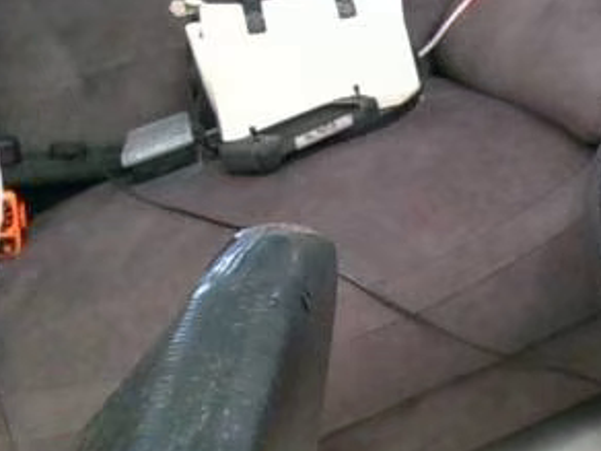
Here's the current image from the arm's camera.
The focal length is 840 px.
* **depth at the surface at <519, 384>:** 97.9 centimetres
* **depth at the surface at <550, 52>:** 97.2 centimetres
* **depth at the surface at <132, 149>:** 107.4 centimetres
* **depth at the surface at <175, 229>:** 95.1 centimetres
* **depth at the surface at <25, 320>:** 90.5 centimetres
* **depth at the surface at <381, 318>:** 87.4 centimetres
